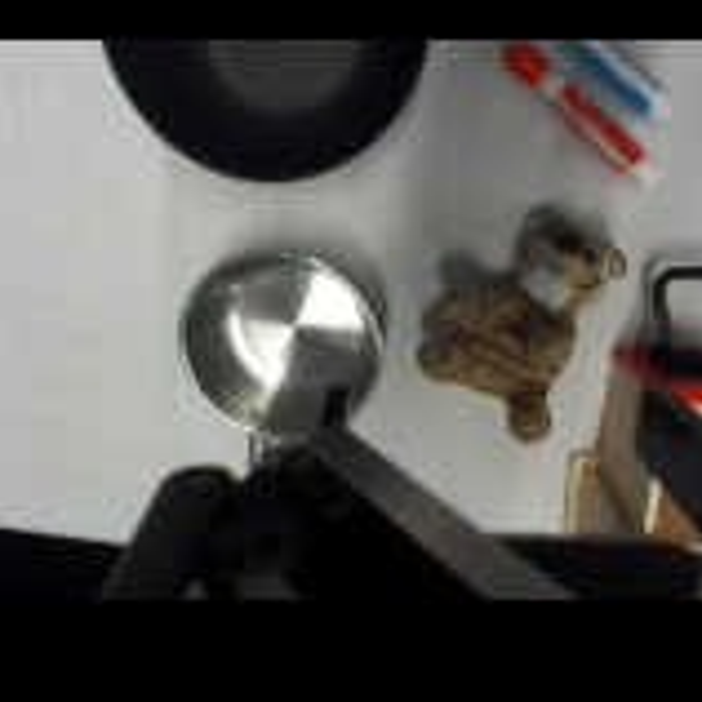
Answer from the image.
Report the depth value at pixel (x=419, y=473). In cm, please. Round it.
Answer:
44 cm
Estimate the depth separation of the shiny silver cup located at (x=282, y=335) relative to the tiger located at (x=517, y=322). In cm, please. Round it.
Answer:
7 cm
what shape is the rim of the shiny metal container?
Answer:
round, like a circle
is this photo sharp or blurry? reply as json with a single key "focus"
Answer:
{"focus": "blurry"}
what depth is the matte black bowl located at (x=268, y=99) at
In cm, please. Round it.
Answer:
34 cm
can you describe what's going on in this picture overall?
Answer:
a robot gripper reaches in from the bottom over a white surface, right by a shiny metal container. around it are a dark round bowl or pan, a striped stuffed animal, and a red and a blue marker. part of a wooden object with red and black parts shows at the right edge.
